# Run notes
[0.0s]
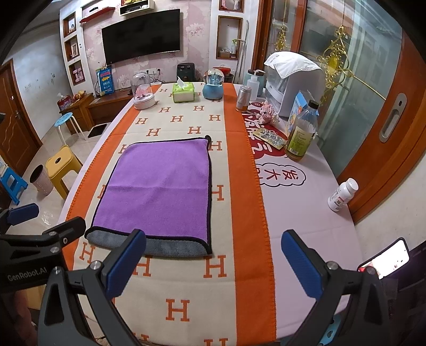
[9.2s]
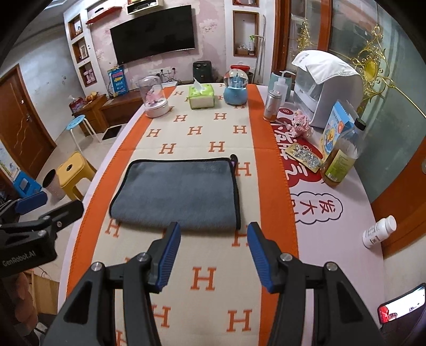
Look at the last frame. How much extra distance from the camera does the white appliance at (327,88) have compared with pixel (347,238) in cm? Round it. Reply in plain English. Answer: The white appliance at (327,88) sits 9 centimetres further back.
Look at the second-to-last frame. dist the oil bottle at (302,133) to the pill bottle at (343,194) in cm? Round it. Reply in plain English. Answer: The distance is about 21 centimetres.
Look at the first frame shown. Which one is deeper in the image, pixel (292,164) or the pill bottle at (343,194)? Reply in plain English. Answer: Pixel (292,164) is farther.
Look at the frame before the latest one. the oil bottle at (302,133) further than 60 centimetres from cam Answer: No.
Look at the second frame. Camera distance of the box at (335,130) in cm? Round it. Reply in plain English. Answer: Around 35 centimetres.
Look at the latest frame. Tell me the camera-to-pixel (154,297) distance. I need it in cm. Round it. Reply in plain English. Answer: Estimated at 24 centimetres.
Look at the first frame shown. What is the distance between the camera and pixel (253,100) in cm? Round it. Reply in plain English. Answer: Somewhere near 75 centimetres.
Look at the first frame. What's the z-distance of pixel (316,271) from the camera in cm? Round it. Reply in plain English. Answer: I'd estimate 6 centimetres.
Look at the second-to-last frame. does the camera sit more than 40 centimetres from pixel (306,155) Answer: Yes.
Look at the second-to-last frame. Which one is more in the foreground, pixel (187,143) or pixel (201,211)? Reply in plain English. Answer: Pixel (201,211) is the nearer one.
